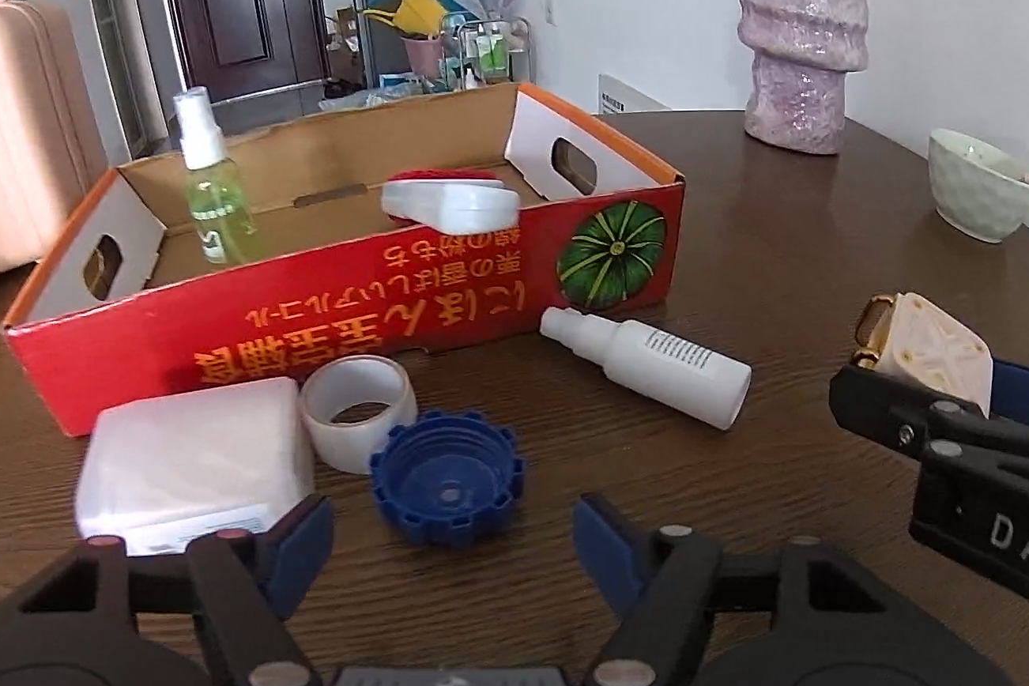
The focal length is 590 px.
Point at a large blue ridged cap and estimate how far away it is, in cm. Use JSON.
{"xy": [446, 476], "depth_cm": 20.9}
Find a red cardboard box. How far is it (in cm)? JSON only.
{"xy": [126, 313], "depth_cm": 22.1}
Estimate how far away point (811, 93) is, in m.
0.445
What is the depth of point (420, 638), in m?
0.175
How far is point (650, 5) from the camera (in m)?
1.062
